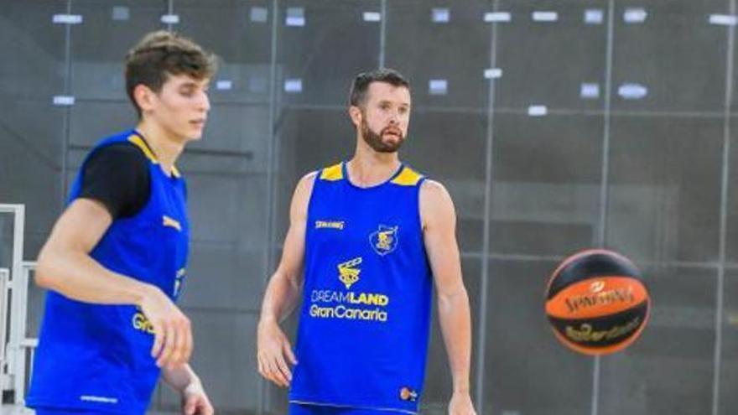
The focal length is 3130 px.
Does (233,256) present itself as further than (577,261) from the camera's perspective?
Yes

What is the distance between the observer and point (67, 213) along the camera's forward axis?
7.93m

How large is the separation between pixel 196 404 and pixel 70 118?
76.7ft

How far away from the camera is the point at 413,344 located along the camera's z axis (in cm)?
1193

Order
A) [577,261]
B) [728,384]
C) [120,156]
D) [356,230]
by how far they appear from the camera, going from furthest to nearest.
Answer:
1. [728,384]
2. [577,261]
3. [356,230]
4. [120,156]

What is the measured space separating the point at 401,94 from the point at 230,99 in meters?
19.8

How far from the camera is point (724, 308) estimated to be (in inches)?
1199

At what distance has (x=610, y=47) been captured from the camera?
31141mm

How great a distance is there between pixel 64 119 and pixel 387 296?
20654 millimetres

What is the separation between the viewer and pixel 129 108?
32.3 m

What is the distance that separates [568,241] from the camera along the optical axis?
30.9 metres

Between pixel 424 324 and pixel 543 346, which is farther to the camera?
pixel 543 346

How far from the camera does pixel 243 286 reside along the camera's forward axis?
31.6 metres

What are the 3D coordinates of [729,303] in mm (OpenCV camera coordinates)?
(3509, 931, 30469)

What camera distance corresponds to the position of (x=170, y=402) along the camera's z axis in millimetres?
31000

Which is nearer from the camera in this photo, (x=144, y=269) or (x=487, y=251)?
(x=144, y=269)

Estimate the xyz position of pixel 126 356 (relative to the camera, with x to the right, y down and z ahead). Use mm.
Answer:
(-656, 403, 8453)

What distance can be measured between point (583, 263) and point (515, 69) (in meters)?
17.3

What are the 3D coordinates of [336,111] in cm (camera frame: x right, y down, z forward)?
(-33, -97, 3155)

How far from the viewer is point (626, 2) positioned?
102ft

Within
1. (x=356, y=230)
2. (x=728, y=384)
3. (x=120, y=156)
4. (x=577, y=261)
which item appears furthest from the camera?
(x=728, y=384)

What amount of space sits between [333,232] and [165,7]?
798 inches

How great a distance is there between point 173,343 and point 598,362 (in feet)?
77.8
